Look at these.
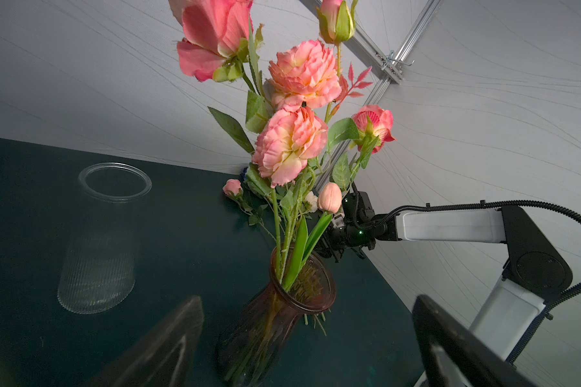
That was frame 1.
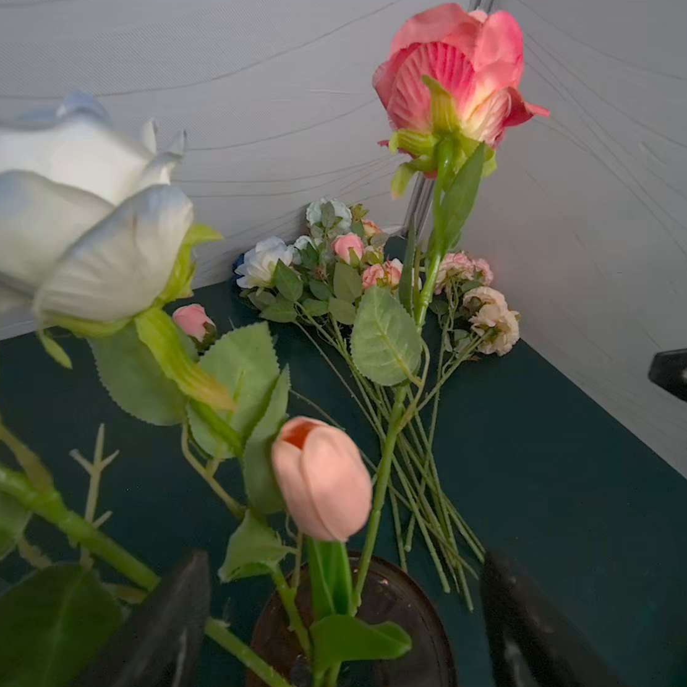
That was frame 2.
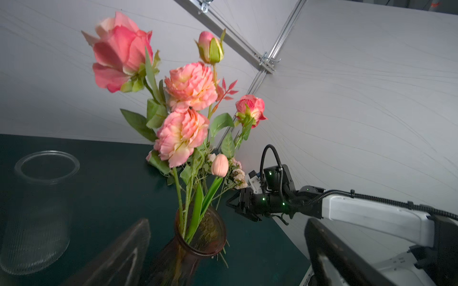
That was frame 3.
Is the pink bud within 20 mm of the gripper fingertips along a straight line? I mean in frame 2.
Nope
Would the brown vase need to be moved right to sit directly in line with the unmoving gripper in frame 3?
Yep
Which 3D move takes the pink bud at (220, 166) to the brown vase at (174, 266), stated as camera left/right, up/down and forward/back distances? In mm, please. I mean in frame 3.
Left 77 mm, down 154 mm, back 29 mm
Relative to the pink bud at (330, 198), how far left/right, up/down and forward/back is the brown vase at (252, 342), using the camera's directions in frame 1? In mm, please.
Left 105 mm, down 182 mm, back 5 mm
